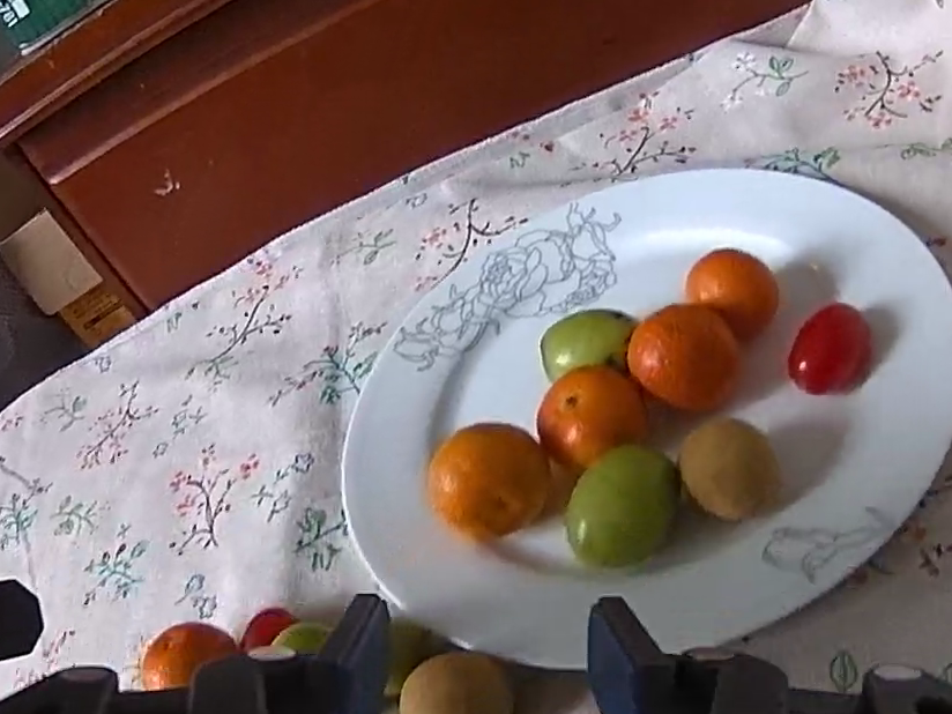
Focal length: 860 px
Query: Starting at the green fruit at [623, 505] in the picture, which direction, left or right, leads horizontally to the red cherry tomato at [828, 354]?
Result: Right.
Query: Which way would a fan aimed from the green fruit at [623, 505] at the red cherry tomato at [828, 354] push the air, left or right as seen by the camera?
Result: Right.
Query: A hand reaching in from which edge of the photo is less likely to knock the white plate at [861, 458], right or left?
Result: Left.
